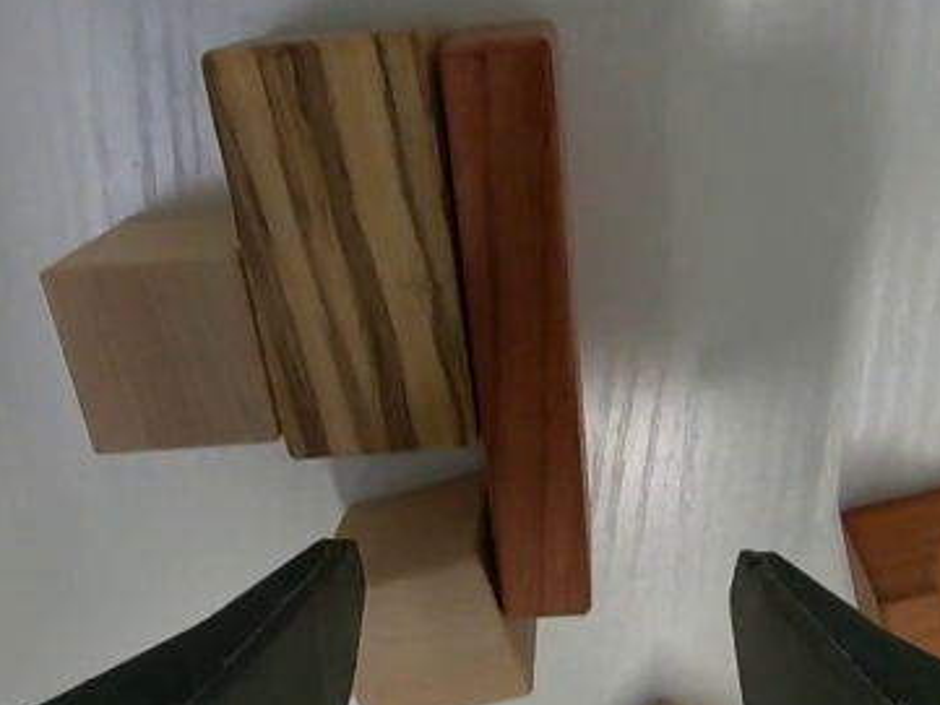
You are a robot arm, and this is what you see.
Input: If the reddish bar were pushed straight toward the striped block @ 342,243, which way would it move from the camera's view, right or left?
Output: Left
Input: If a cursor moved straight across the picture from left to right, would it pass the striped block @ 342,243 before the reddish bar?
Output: Yes
